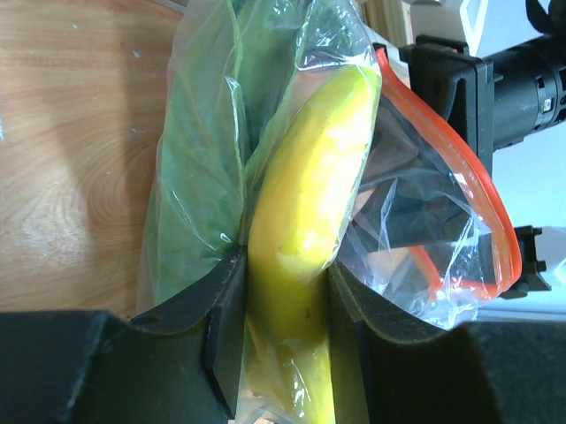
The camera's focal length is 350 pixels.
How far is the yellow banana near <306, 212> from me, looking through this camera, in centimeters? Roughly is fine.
~12 cm

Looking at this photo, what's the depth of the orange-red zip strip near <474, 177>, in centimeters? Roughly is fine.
~17 cm

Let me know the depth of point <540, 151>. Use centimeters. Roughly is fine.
~67 cm

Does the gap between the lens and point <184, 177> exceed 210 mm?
no

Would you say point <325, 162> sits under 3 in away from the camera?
no

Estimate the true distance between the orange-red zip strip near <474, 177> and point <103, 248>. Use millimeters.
~178 mm

